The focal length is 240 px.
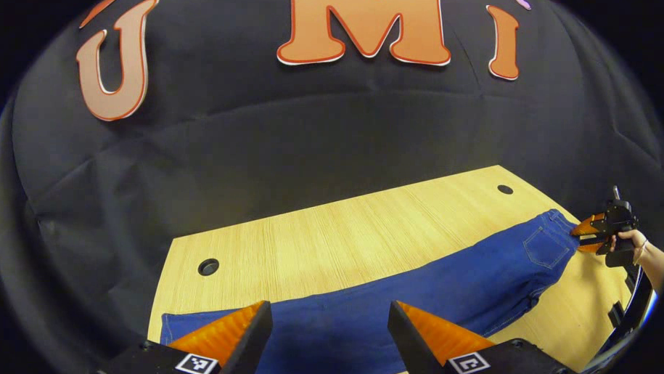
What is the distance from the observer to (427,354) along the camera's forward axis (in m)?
0.07

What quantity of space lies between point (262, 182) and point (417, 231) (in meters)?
0.37

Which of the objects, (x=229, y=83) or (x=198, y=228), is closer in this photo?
(x=229, y=83)

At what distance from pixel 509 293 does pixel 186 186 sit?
711 mm

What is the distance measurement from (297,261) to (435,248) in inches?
11.11

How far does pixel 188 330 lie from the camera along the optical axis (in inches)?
10.69

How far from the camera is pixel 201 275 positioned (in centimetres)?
40.7

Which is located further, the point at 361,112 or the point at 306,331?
the point at 361,112

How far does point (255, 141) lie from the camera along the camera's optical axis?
44.5 cm

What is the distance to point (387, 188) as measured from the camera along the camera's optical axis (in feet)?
2.07

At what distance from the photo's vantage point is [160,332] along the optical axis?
260mm

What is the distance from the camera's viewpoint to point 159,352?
0.05 meters

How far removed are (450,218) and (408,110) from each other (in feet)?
1.01

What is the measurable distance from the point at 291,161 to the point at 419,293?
15.37 inches

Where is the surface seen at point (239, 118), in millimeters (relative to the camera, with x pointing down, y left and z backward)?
(-153, 175, -407)

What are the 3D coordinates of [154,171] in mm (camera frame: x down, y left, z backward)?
(-52, 380, -395)

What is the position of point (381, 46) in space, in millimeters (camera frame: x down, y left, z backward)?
(-322, -98, -376)

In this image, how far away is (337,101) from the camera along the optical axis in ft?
1.45

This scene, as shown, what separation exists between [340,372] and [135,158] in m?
0.58

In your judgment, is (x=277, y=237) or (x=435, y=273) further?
(x=277, y=237)

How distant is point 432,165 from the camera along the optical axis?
625 millimetres
